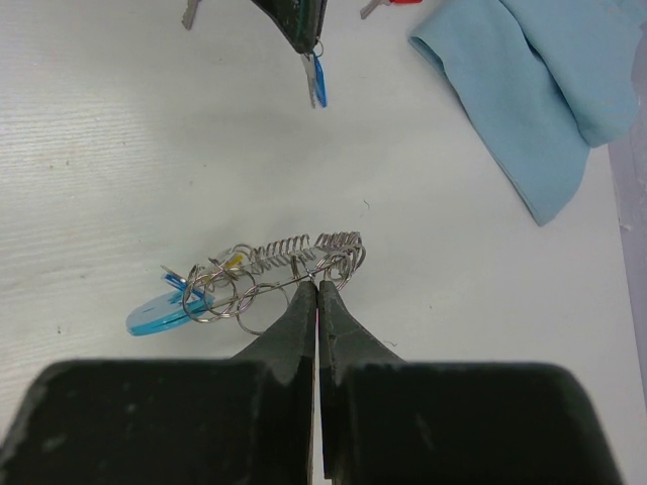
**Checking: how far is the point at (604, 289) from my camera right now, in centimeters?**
51.7 centimeters

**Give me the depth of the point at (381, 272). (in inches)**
14.9 inches

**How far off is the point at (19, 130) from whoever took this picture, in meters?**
0.266 meters

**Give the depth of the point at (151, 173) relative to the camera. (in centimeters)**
29.8 centimeters

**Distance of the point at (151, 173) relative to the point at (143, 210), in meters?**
0.029 meters

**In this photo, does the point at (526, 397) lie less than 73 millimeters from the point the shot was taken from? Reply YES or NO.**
YES

